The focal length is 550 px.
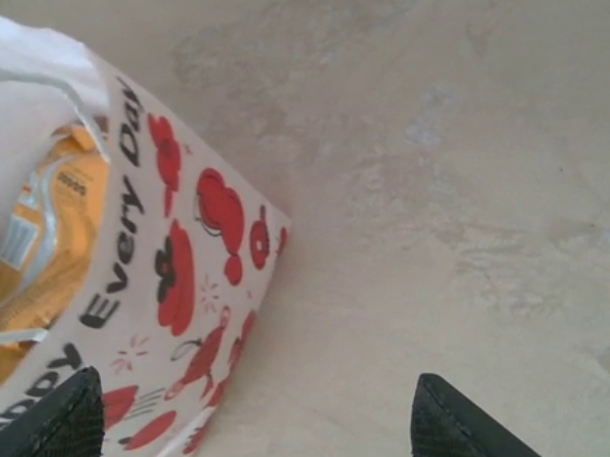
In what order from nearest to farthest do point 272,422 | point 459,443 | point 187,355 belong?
point 459,443, point 187,355, point 272,422

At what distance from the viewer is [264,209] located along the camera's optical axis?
393 millimetres

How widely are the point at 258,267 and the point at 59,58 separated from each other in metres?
0.192

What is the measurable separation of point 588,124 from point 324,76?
21.8 centimetres

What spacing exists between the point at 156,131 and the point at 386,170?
24.1 cm

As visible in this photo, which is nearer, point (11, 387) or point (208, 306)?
point (11, 387)

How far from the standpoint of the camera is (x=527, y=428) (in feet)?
1.192

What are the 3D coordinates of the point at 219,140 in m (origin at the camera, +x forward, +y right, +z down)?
(0.518, -0.082, -0.083)

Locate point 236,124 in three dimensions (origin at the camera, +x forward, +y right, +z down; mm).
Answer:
(520, -66, -99)

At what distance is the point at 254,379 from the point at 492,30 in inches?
13.71

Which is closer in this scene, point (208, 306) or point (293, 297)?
point (208, 306)

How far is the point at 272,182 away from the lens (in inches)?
19.04

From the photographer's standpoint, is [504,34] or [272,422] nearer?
[272,422]

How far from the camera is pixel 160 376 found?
0.933 ft

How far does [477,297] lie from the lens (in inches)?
15.78

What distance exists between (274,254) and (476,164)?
0.170m

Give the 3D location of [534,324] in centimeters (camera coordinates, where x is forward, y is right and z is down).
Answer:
(38.4, 15.3, 6.4)

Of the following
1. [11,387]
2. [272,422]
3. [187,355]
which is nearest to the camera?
[11,387]

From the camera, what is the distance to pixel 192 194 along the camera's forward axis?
28.8 cm

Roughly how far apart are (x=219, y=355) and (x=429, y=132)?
9.73 inches

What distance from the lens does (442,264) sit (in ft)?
1.366

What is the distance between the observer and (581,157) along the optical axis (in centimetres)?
41.5

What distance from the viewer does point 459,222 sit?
42.4cm
